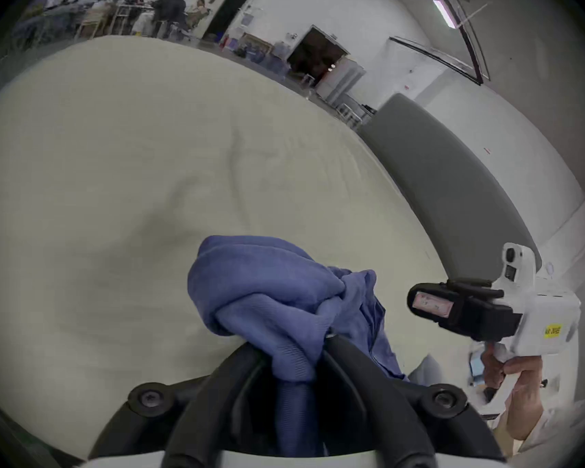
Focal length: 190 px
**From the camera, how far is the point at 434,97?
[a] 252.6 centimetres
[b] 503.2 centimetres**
[b]

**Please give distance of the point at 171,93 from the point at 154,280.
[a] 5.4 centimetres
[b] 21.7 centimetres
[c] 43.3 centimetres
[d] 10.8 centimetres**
[c]

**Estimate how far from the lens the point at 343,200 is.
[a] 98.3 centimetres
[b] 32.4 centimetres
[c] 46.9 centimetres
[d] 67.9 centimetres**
[c]

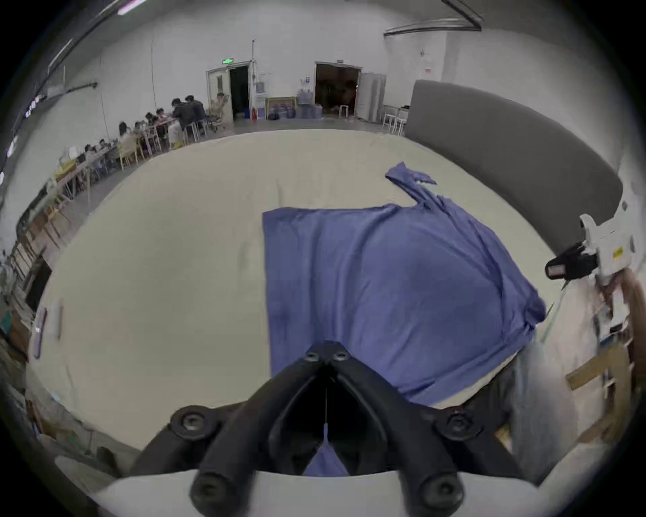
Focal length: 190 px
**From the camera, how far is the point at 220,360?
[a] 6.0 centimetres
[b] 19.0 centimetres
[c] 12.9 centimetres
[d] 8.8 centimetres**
[b]

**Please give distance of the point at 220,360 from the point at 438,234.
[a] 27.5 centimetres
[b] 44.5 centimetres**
[b]

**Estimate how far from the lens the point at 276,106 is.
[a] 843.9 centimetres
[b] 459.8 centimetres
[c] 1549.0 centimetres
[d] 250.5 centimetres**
[b]

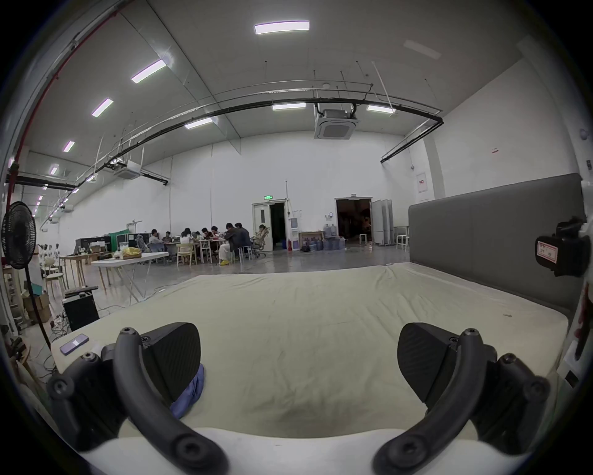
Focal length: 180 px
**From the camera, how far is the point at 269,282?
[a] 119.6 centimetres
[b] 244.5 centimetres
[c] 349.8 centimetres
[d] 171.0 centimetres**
[a]

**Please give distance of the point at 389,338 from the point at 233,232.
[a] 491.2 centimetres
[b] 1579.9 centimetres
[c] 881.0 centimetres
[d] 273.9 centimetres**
[a]

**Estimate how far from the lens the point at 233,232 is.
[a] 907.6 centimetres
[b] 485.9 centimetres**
[b]

